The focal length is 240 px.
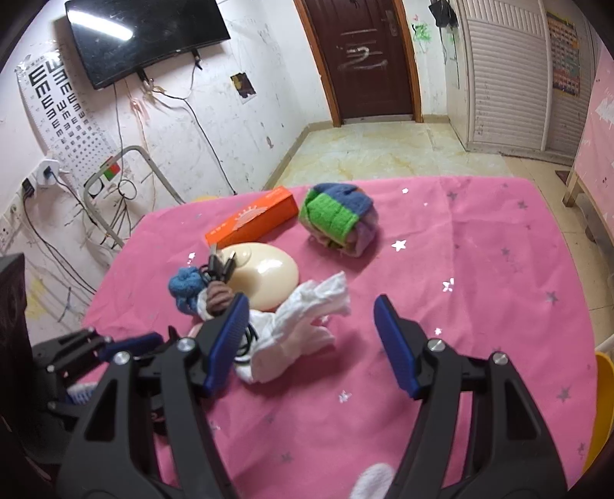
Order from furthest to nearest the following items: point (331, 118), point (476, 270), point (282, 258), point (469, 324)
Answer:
1. point (331, 118)
2. point (282, 258)
3. point (476, 270)
4. point (469, 324)

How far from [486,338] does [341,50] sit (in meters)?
2.336

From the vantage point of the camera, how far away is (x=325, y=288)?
0.120m

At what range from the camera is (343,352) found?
5.18 inches

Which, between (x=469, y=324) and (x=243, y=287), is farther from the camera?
(x=243, y=287)

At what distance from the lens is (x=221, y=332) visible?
82 mm

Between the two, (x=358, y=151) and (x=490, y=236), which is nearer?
(x=490, y=236)

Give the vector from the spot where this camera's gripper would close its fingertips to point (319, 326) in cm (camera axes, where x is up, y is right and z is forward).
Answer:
(-1.5, 0.4, 0.7)

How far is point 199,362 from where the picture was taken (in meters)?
0.067

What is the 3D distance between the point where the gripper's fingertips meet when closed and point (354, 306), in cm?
3.5

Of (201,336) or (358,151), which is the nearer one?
(201,336)

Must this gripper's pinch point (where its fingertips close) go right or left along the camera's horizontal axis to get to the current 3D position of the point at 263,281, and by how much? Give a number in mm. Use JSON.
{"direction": "left", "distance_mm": 35}

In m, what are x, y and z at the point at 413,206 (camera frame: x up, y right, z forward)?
(0.031, 0.090, 0.192)

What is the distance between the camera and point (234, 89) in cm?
122.3

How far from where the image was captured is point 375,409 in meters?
0.103

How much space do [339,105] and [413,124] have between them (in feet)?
2.453

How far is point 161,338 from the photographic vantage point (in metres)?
0.151

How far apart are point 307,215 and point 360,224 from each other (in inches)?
1.64

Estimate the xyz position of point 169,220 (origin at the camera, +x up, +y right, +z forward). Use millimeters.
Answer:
(32, -207, 301)

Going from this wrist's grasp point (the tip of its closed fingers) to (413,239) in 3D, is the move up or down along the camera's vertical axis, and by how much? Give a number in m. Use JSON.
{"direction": "up", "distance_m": 0.039}

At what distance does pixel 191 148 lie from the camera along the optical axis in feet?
3.278

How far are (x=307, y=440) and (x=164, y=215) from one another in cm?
35.1

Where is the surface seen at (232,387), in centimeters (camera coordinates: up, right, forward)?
(-9.7, -5.2, 12.9)

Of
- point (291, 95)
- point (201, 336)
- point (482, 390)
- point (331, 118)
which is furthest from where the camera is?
point (331, 118)

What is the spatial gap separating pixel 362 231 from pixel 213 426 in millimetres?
173

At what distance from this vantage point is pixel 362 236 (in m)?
0.166

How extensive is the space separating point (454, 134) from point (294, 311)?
216.1 centimetres
